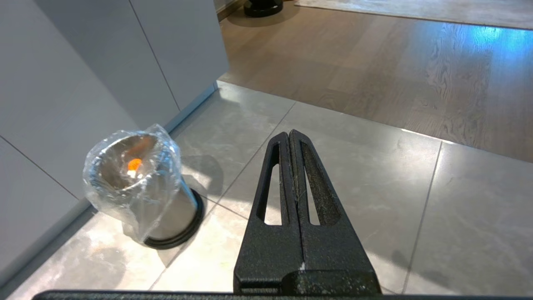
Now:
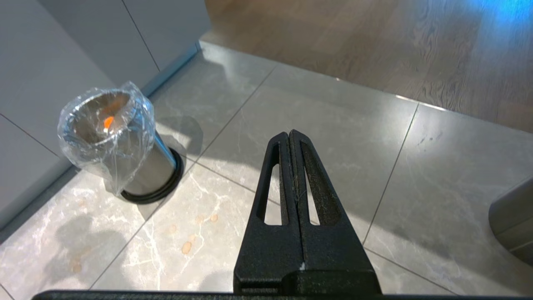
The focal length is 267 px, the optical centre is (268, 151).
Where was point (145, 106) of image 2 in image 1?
[172, 148]
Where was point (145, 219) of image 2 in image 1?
[166, 266]
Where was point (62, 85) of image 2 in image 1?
[88, 127]
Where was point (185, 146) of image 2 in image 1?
[205, 186]
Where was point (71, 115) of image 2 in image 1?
[98, 158]
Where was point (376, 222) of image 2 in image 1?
[414, 269]
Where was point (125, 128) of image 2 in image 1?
[154, 172]
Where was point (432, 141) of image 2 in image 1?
[461, 180]
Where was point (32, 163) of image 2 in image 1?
[51, 207]
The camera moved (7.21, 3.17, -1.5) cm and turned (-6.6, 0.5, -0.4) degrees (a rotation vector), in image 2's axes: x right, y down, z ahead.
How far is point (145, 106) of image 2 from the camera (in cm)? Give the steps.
Same point in image 1: (172, 148)
Lens distortion: small
Without the rotation = (172, 148) rotated by (6.6, -0.5, 0.4) degrees = (169, 116)
Shift in x = 169 − 145 = 24 px
Pixels from centre = 169 − 268 = -99 px
Depth = (focal length × move right − pixels from centre × move ahead) ÷ shift = (267 × 7.21 − (-99) × (-1.5)) ÷ 24 = (1925.07 − 148.5) ÷ 24 = 1776.57 ÷ 24 = 74.0 cm
